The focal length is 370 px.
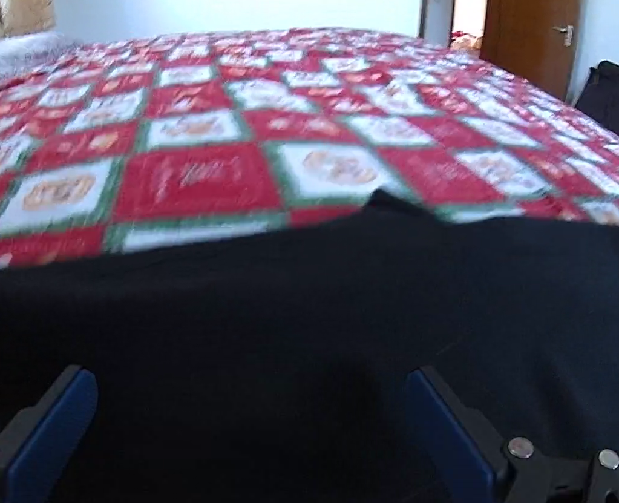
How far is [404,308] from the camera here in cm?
14.5

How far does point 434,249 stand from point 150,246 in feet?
0.445

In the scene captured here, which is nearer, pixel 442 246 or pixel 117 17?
pixel 442 246

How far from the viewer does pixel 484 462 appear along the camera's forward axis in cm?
6.7

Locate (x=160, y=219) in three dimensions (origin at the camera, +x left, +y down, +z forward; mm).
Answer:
(79, -18, 185)

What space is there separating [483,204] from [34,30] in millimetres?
1874

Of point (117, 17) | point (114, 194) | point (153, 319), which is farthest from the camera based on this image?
point (117, 17)

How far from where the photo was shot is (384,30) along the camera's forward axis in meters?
2.222

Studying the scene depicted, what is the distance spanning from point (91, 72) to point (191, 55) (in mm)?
200

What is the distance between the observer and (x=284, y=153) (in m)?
0.262

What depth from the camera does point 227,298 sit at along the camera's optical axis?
133 mm

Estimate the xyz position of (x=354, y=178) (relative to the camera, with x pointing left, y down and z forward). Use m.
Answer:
(-0.031, -0.049, 0.244)

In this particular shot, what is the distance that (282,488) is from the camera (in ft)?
0.308

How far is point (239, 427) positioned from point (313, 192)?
14.9 centimetres

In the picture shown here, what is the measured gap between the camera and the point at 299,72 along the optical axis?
1.816 ft

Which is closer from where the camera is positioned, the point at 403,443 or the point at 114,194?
the point at 403,443

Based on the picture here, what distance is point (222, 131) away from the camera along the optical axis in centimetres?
29.1
